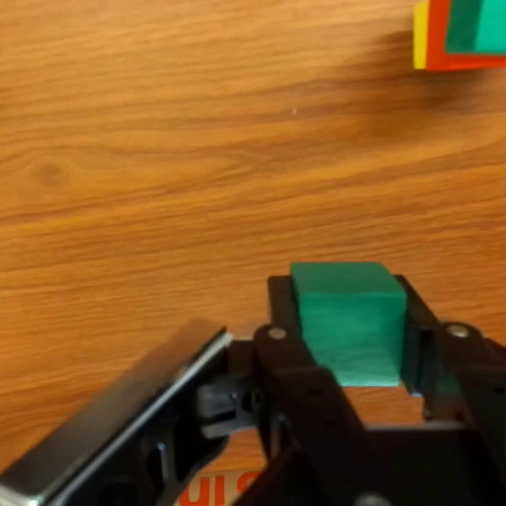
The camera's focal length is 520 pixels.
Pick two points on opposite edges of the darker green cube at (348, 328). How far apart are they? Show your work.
Actual size: about 4.0 cm
Edges: (348, 263), (348, 385)
Size in the image = 385 - 263 = 122 px
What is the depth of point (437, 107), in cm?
28.8
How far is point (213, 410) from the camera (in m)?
0.12
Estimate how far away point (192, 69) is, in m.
0.29
